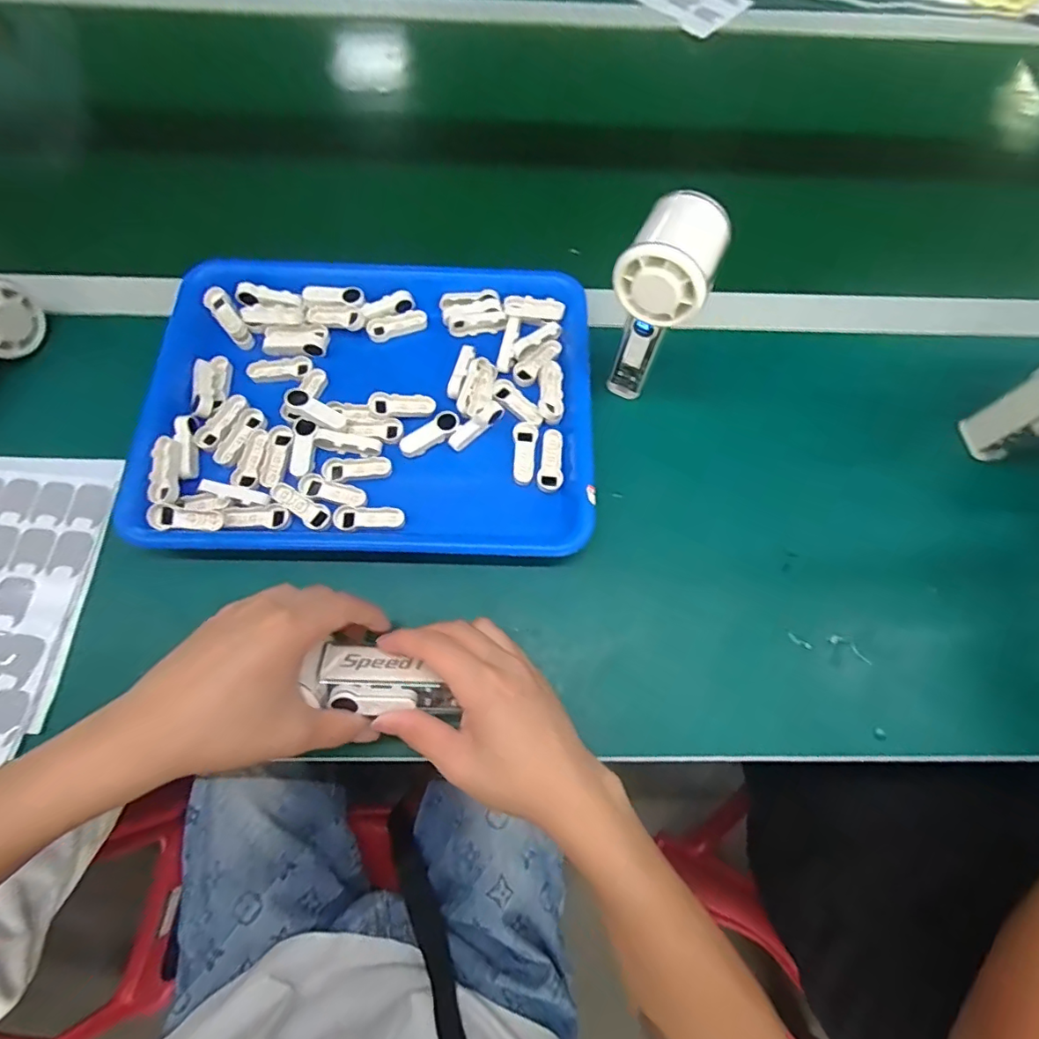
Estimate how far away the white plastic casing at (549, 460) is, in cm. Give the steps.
Endpoints: (550, 429), (549, 492)
Actual size ≈ 5.0 cm
Size in pixels = √((550 - 549)² + (492 - 429)²) = 63 px
Focal length ≈ 530 px
Distance = focal length × actual size / size in pixels = 530 × 5.0 / 63 = 42.1 cm
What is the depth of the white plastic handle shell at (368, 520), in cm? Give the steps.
Endpoints: (332, 519), (405, 519)
Actual size ≈ 5.4 cm
Size in pixels = 405 - 332 = 73 px
Distance = focal length × actual size / size in pixels = 530 × 5.4 / 73 = 39.2 cm
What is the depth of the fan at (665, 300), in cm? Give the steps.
Endpoints: (726, 210), (607, 386)
Actual size ≈ 15.3 cm
Size in pixels = √((726 - 607)² + (386 - 210)²) = 212 px
Distance = focal length × actual size / size in pixels = 530 × 15.3 / 212 = 38.2 cm
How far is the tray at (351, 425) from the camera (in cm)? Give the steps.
Endpoints: (142, 404), (591, 413)
Actual size ≈ 36.3 cm
Size in pixels = √((591 - 142)² + (413 - 404)²) = 449 px
Distance = focal length × actual size / size in pixels = 530 × 36.3 / 449 = 42.8 cm
